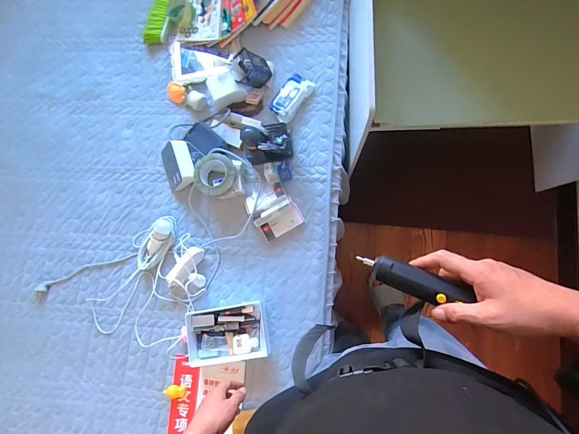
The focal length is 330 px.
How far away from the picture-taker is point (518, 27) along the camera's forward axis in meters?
1.207

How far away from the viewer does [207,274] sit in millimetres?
982

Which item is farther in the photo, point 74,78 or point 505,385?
point 74,78

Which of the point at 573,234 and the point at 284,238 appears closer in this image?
the point at 284,238

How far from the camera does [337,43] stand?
3.300 ft

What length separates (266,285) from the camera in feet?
3.125

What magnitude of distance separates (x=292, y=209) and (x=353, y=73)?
479 millimetres

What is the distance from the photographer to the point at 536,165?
1.335m

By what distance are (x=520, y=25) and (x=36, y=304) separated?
74.56 inches

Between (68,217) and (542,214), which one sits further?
(542,214)

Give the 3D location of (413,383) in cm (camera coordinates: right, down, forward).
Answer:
(11.4, 15.2, 30.0)

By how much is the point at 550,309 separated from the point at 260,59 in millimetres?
963

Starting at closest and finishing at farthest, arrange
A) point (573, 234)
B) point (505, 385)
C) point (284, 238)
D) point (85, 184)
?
point (505, 385) → point (284, 238) → point (85, 184) → point (573, 234)

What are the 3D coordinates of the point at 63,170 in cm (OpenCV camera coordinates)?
(-74.9, -15.5, 108.2)

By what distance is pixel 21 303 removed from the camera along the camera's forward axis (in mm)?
1013

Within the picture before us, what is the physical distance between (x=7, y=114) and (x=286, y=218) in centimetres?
104.0

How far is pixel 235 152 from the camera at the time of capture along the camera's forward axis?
0.978 metres

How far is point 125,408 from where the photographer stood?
0.951 metres

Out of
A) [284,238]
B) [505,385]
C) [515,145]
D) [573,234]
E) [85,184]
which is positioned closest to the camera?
[505,385]

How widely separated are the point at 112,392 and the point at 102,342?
14.6cm

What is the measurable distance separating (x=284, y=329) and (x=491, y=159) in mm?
1129

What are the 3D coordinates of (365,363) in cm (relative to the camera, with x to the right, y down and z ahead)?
(8.7, 16.9, 37.7)

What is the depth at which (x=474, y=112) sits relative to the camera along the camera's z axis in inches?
54.12
